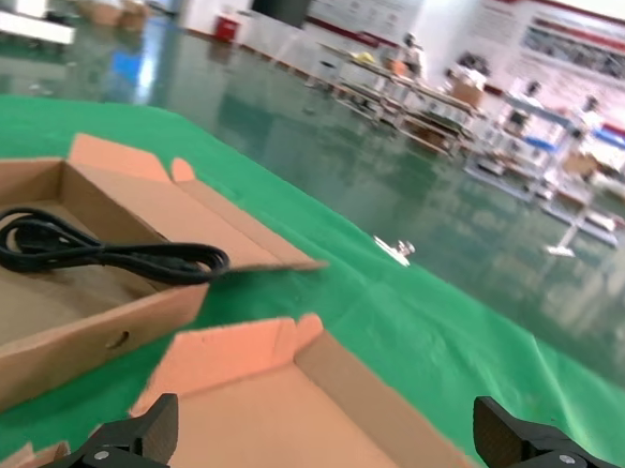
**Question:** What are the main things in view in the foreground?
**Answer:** Open cardboard boxes, a bundled cable, a cloth and gripper fingers

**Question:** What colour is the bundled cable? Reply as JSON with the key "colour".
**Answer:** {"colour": "black"}

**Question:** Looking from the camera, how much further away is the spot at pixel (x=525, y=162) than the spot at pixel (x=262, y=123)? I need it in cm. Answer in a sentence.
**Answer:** Seen from the camera, the spot at pixel (x=525, y=162) lies further off than the spot at pixel (x=262, y=123) by about 73 cm.

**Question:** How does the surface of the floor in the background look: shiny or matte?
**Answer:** The floor is shiny, with blurry reflections of light and objects on it.

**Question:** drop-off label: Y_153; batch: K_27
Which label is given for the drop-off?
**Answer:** Y_153

